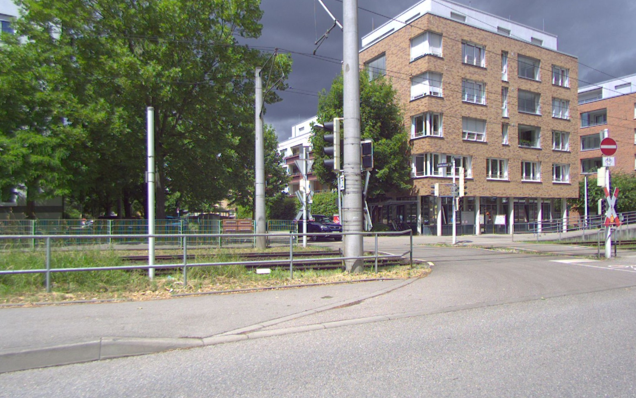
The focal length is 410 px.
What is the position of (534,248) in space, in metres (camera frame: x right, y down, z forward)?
(8.35, 1.84, 15.90)

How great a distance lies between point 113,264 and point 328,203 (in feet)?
106

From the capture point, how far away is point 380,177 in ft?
91.1

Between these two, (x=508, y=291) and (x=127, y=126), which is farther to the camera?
(x=127, y=126)

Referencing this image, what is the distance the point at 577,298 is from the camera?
6949 millimetres

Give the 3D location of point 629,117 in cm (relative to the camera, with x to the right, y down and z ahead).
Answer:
(3524, -877, 4709)

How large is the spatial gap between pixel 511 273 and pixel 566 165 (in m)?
33.9

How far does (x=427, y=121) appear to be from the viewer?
29500 millimetres

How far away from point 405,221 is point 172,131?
18.6 meters

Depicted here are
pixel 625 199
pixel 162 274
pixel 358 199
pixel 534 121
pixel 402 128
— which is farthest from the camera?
pixel 625 199

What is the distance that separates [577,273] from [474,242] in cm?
909

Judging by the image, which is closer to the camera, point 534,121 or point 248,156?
point 248,156

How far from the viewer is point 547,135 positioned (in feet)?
118

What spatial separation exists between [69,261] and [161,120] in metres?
14.7

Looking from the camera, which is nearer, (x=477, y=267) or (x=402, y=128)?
(x=477, y=267)

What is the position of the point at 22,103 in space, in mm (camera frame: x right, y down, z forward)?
(-12022, -3742, 16580)

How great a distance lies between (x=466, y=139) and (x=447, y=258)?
2147 cm

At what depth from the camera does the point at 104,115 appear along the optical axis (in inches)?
634

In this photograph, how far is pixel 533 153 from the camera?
35055 mm

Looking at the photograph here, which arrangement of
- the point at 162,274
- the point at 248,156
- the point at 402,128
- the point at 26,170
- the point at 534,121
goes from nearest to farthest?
the point at 162,274 < the point at 26,170 < the point at 248,156 < the point at 402,128 < the point at 534,121

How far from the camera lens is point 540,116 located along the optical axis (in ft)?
117

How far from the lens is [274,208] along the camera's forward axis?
46.9 m

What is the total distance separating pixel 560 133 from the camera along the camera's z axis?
1503 inches
